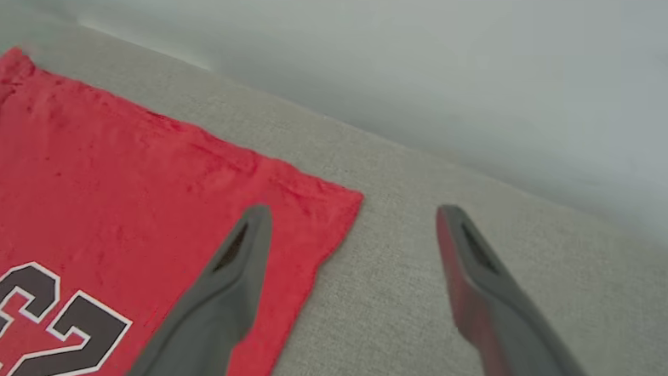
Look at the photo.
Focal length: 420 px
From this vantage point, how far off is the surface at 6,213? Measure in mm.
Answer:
295 mm
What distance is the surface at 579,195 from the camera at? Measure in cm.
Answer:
49.7 cm
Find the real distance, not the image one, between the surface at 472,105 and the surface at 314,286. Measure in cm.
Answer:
29.7 cm
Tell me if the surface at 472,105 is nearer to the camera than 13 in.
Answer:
no
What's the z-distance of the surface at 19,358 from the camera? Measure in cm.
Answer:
24.8 cm
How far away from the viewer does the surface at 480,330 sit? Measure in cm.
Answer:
8.0 cm
